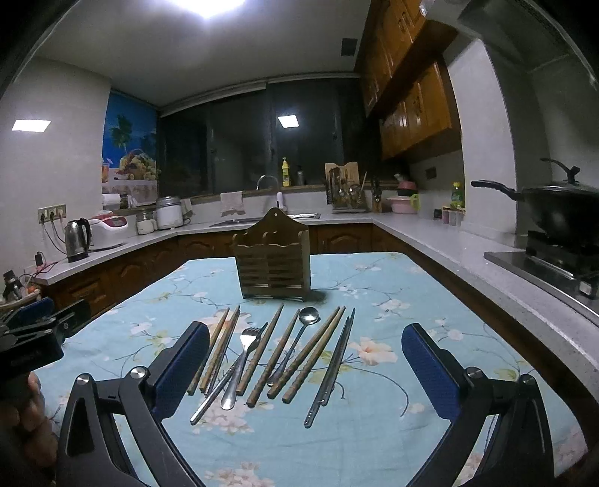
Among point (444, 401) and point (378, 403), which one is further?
point (378, 403)

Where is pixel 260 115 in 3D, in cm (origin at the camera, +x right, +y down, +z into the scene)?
(-44.0, -142.5, 198.3)

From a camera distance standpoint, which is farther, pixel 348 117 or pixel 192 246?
pixel 348 117

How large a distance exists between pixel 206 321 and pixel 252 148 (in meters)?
2.086

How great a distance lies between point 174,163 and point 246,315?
8.157ft

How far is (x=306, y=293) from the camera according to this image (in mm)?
461

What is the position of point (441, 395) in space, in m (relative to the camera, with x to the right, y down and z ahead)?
(0.051, 0.051, 0.063)

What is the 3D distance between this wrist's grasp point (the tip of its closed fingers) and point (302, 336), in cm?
21.9

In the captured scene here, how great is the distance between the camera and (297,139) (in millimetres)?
2004

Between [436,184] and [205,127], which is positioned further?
[205,127]

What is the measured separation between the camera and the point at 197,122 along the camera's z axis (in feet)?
6.652

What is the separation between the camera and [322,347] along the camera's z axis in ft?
0.996

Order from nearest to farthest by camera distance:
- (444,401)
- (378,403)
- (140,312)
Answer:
(444,401) < (378,403) < (140,312)

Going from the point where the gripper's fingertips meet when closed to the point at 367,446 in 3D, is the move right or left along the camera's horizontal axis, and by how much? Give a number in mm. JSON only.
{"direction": "right", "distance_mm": 54}

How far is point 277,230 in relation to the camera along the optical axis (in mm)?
496

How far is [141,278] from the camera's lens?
3.868 ft

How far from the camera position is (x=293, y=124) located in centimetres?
197.9

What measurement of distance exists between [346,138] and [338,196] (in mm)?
681

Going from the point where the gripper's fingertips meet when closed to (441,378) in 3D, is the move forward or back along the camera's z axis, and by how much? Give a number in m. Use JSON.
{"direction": "back", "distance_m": 0.063}

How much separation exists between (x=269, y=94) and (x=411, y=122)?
60.14 inches

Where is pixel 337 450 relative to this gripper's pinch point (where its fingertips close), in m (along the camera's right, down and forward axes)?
(0.027, 0.130, 0.017)

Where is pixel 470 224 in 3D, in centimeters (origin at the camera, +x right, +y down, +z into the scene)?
(69.0, -13.7, 77.2)

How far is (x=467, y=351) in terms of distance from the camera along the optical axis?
9.34 inches

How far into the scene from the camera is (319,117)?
1938 mm

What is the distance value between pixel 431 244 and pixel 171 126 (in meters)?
2.812

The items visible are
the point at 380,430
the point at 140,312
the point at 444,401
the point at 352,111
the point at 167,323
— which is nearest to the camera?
the point at 444,401

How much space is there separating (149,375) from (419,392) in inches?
9.72
